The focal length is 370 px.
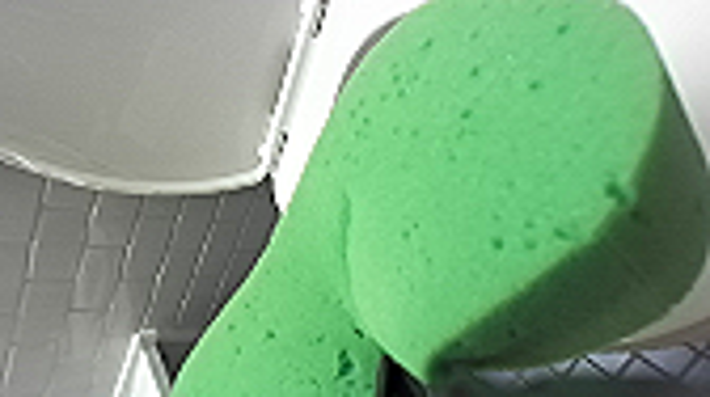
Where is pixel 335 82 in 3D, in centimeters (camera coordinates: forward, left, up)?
(44.0, 1.1, 14.3)

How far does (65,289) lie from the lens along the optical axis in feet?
2.420

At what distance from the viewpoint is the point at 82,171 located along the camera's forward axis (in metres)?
0.405

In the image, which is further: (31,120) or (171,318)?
(171,318)

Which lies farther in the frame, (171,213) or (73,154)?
(171,213)

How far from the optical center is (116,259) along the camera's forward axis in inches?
30.25

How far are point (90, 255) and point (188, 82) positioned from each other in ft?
1.665

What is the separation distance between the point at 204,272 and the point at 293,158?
55.0 cm

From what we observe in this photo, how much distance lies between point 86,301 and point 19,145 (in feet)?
1.722

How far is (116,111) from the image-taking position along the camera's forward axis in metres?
0.412

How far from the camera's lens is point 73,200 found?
2.222 feet

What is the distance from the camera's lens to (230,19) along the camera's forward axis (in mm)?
438

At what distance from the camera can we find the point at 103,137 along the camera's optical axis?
41.2cm

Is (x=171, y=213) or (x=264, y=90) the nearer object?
(x=264, y=90)

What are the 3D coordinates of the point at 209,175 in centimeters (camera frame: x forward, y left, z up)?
(47.9, 17.7, 3.4)

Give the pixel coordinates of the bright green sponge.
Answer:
(496, 179)

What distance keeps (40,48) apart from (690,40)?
0.524 meters

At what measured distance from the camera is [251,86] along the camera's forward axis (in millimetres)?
471
